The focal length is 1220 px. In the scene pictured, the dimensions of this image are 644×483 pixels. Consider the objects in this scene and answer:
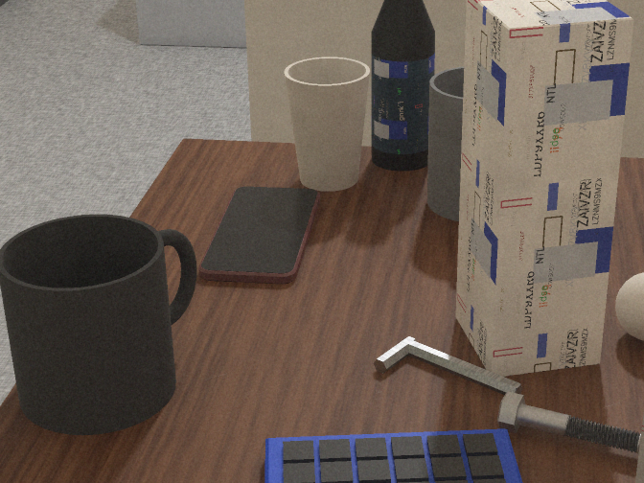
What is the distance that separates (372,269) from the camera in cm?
84.1

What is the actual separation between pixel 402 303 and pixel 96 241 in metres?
0.21

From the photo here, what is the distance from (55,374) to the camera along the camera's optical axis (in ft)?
2.17

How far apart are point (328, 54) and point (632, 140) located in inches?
13.47

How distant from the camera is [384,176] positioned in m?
0.98

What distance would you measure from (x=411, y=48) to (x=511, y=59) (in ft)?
1.05

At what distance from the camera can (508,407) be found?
2.178 feet

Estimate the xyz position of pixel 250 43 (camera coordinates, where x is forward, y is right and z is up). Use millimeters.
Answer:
(1336, -78, 218)

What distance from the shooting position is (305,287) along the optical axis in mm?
822

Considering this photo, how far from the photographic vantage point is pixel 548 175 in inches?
26.15

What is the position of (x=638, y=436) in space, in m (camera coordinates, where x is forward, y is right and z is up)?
(0.644, 0.168, -0.103)

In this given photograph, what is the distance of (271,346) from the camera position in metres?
0.76

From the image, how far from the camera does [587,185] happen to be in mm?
672

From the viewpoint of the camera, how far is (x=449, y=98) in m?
0.87

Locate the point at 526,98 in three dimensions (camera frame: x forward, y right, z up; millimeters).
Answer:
(640, 108, 75)

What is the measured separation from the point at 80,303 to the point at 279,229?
0.26 m
